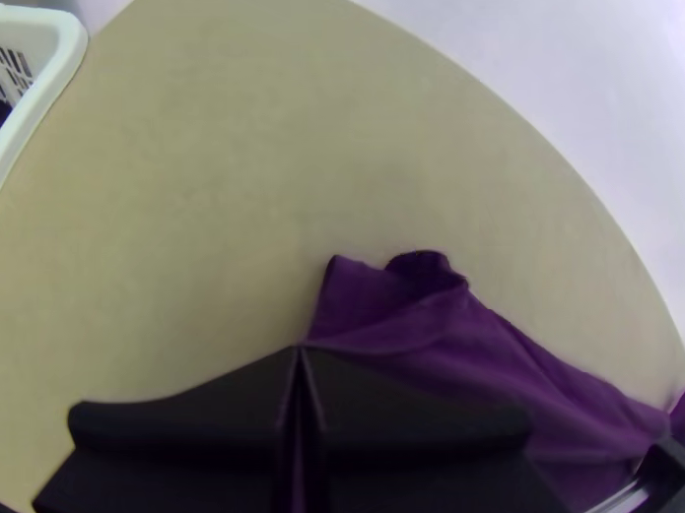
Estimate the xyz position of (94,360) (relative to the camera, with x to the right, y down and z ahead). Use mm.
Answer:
(-120, 52, 128)

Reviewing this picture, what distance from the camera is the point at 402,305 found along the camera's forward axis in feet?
0.603

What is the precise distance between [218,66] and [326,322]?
0.167m

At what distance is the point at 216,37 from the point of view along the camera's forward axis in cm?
18.1

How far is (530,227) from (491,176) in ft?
0.176

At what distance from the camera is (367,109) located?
0.206 m

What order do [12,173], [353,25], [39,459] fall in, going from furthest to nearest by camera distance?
[353,25], [12,173], [39,459]

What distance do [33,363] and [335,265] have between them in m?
0.174

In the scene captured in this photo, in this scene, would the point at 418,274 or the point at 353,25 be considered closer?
the point at 418,274

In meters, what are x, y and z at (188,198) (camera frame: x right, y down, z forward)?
(-0.078, -0.030, 0.159)

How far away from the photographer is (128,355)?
0.136 meters

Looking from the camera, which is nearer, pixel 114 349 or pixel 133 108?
pixel 114 349

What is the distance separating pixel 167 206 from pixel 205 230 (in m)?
0.025

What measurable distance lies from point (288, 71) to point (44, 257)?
182 mm

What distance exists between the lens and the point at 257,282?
0.540ft

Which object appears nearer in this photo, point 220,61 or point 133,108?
point 133,108

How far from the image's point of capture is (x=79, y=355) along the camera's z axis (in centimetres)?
12.6

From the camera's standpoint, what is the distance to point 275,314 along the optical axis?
6.49 inches

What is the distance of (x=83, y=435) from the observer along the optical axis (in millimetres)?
32

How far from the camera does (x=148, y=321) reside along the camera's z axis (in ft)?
0.467

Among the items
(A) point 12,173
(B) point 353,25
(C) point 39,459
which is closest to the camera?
(C) point 39,459

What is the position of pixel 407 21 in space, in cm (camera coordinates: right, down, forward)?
(6.7, -21.3, 25.2)

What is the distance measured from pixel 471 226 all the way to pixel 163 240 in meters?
0.189
